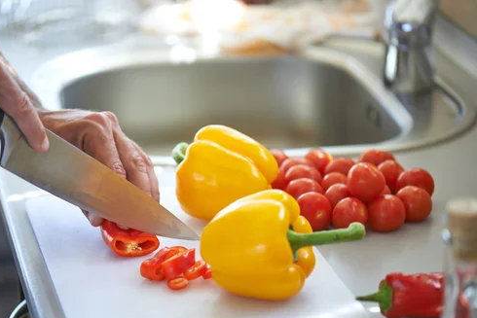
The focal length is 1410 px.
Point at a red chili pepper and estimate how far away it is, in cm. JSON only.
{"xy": [412, 296], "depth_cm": 114.1}
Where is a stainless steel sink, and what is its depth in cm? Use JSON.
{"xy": [254, 95], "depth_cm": 188.2}
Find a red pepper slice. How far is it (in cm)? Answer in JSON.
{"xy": [128, 240], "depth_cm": 126.2}
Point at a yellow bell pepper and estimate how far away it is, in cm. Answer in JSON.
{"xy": [266, 245], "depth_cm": 117.7}
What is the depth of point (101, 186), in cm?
128.7
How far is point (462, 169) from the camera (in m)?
1.453
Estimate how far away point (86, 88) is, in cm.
182.7
